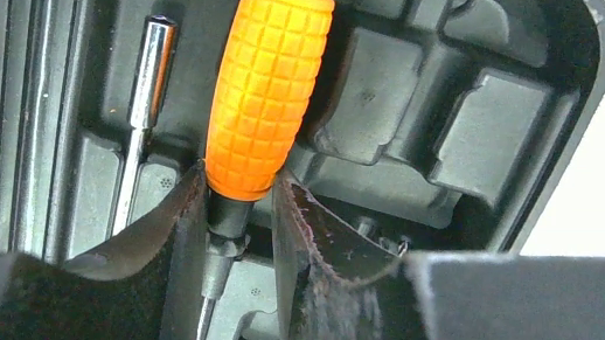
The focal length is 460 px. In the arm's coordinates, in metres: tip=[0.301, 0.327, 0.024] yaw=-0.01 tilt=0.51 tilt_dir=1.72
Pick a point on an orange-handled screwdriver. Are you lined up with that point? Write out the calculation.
Orange-handled screwdriver: at (276, 43)
Where the gripper would land: (240, 175)
Offset right in the picture ≈ 0.011 m
Offset up in the picture ≈ 0.047 m
Picture right, in the arm's axes = (cos(yaw), sin(yaw)) = (cos(-0.01), sin(-0.01)) = (1.000, -0.010)
Picture up, in the arm's axes = (-sin(yaw), cos(yaw)) = (0.010, 1.000)
Move = offset right × picture right + offset up × picture up = 0.011 × (1.000, -0.010) + 0.047 × (0.010, 1.000) = (0.011, 0.047) m
New position = tip + move = (0.301, 0.327) + (0.011, 0.047) = (0.312, 0.374) m
Distance to move = √(0.011² + 0.047²) = 0.048 m
Lined up (within 0.02 m)? 0.048 ≥ 0.02, so no
